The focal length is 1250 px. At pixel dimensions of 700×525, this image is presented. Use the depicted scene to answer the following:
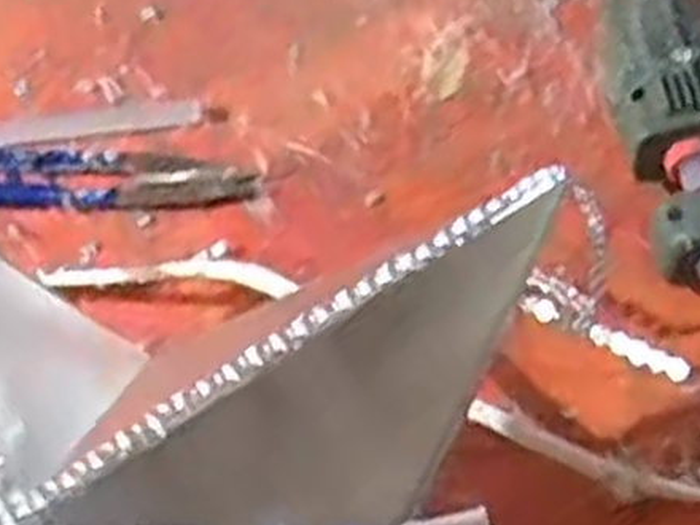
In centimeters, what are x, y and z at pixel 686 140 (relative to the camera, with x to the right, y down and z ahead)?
(9.1, -3.3, 33.8)

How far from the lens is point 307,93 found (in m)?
0.395

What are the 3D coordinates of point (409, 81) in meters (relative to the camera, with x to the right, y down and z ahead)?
(0.019, -0.056, 0.393)

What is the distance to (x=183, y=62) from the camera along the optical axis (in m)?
0.410

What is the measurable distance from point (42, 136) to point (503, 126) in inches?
5.56

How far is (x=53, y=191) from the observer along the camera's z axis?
378mm

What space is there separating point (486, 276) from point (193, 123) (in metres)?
0.144

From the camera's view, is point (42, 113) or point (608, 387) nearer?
point (608, 387)

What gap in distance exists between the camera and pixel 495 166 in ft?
1.213

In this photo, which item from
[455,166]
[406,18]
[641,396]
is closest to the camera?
[641,396]

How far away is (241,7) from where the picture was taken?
42.5cm

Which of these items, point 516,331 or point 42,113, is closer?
point 516,331

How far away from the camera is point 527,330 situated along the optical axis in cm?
33.3

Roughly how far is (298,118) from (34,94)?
0.087 meters

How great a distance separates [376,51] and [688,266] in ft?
0.440

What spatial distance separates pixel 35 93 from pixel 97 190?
0.171 feet

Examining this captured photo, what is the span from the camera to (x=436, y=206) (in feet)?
1.189

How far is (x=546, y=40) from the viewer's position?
397mm

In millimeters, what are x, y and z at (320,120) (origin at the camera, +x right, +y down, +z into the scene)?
(-9, -43, 388)

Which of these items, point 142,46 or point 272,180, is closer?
point 272,180

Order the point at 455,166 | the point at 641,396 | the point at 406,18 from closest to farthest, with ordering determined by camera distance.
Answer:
the point at 641,396
the point at 455,166
the point at 406,18

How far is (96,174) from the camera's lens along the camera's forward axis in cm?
38.1

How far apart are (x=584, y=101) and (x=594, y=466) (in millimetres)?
130
